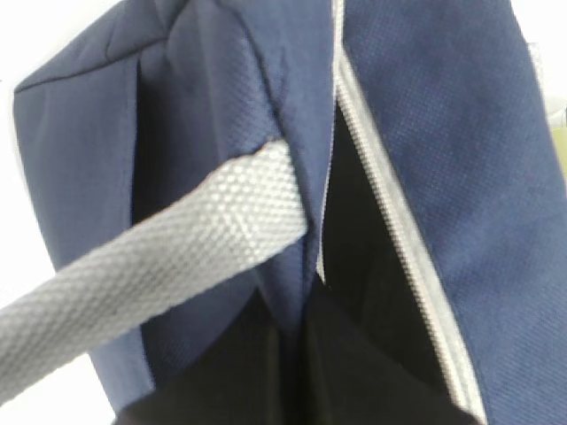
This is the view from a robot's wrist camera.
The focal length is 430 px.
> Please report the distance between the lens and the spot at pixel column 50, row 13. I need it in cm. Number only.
24.7
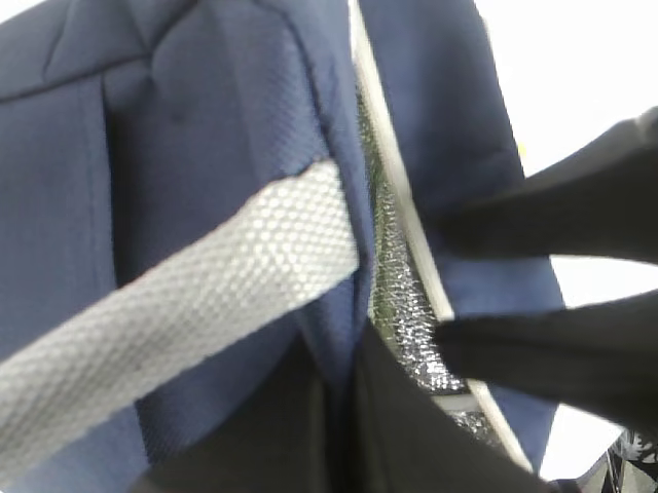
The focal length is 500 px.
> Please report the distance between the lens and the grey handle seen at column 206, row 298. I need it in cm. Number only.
8.8
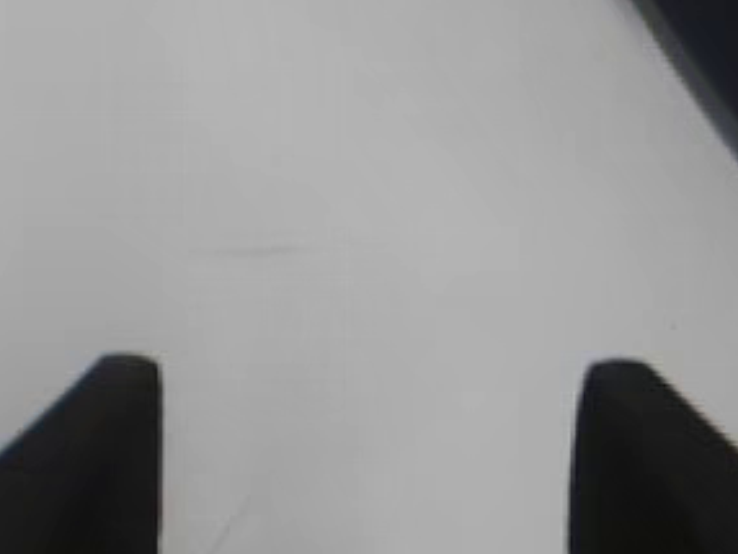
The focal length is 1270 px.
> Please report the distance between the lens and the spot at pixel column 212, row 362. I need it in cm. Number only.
40.8
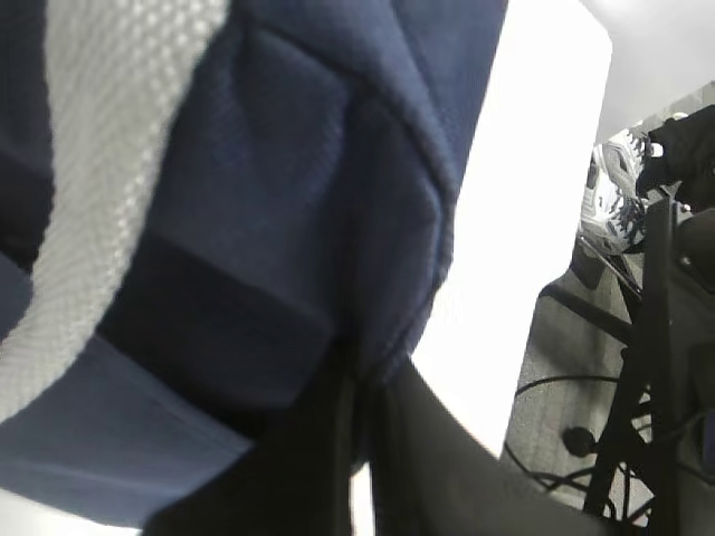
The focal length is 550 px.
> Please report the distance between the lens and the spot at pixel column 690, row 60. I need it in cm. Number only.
64.9
